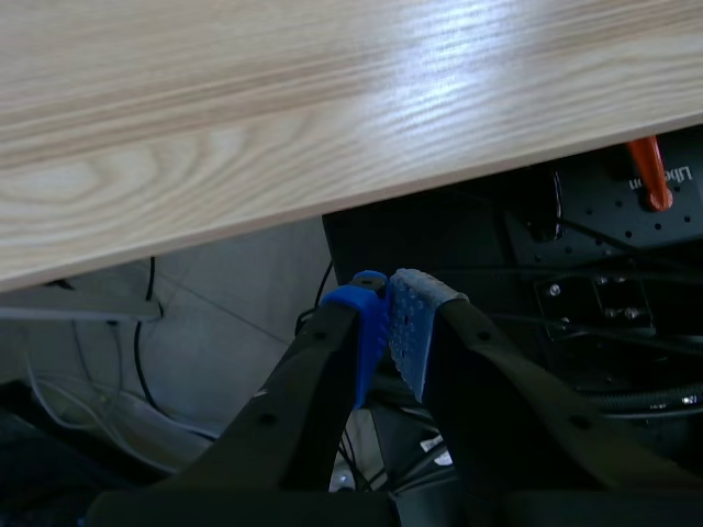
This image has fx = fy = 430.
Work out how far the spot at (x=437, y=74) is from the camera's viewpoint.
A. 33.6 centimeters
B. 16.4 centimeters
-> B
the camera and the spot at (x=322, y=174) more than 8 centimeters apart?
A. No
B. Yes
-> B
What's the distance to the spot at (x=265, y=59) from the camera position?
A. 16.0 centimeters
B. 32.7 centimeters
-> A
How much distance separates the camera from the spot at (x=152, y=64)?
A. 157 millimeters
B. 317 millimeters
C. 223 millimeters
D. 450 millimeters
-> A
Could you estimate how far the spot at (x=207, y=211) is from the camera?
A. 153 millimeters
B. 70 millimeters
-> A
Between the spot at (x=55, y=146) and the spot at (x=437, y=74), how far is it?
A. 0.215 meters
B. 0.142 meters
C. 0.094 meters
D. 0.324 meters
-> B
